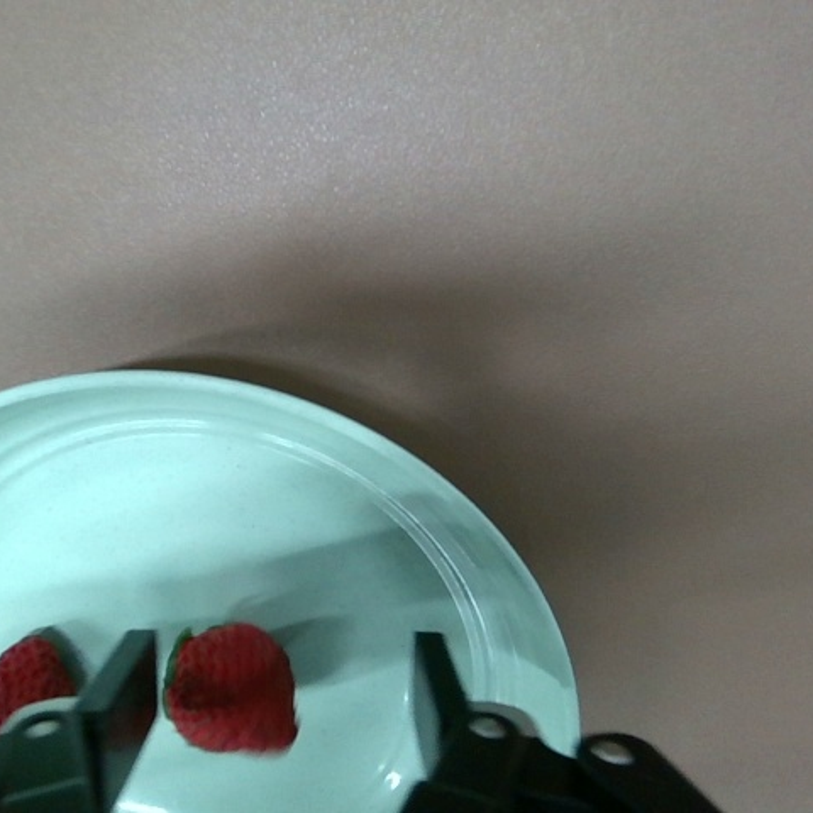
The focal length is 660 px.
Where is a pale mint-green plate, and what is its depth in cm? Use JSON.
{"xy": [100, 503], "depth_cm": 16.7}
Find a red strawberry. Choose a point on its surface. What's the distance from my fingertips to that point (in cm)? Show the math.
Where the fingertips would meet: at (284, 662), depth ≈ 16.4 cm
Red strawberry: at (227, 695), depth ≈ 15.0 cm
Forward = object depth − fingertip depth = 15.0 − 16.4 = -1.4 cm
Right of the fingertips ≈ -1.2 cm
Down from the fingertips ≈ 0.2 cm
Distance = √(forward² + right² + down²) = √((-1.4)² + (-1.2)² + 0.2²) = 1.9 cm
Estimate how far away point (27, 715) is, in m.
0.116
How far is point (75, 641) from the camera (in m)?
0.179
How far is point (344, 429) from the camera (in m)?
0.137
